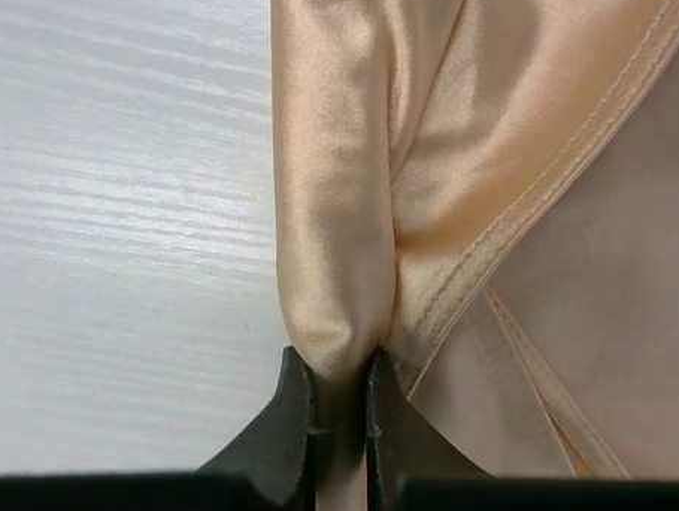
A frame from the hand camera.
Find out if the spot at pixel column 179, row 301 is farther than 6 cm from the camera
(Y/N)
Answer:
Y
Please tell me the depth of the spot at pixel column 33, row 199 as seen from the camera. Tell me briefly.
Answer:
Roughly 14.8 cm.
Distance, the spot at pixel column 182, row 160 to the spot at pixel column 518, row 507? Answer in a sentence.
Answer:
That's roughly 12.7 cm.
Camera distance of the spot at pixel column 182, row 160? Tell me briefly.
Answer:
Roughly 14.4 cm.
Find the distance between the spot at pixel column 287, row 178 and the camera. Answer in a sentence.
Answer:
That's 13.9 cm.
